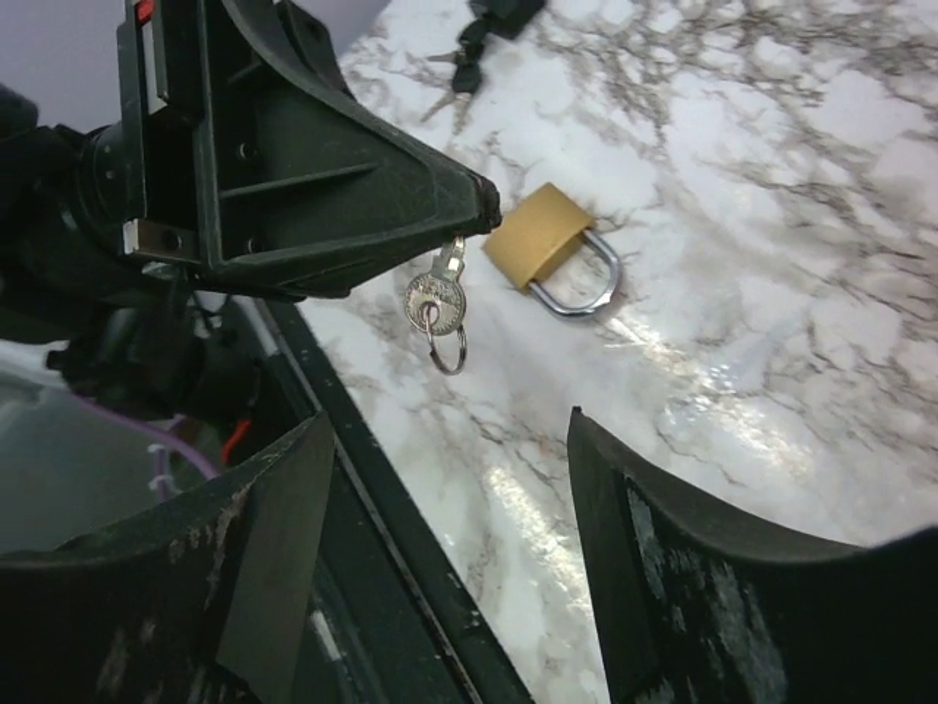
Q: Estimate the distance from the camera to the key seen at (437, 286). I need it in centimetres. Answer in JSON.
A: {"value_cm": 15.5}
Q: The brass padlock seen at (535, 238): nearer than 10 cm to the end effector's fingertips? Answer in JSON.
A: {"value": false}
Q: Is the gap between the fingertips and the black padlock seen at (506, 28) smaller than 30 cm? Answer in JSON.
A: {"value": false}
